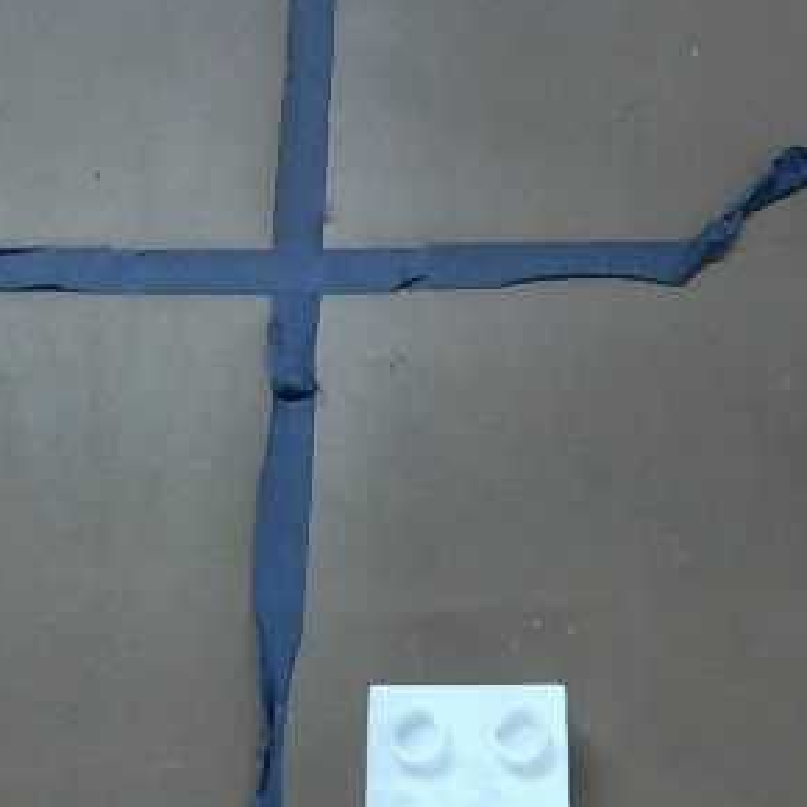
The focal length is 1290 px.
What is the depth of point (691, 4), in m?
0.279
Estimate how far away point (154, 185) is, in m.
0.266
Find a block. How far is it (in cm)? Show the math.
Position in the image: (468, 763)
Edges: (368, 791), (569, 791)
Span in pixels = 569 - 368 = 201 px
Actual span: about 3.1 cm
Distance from the camera = focal length * actual span / span in pixels = 1290 * 3.1 / 201 = 19.9 cm
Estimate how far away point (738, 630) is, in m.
0.229
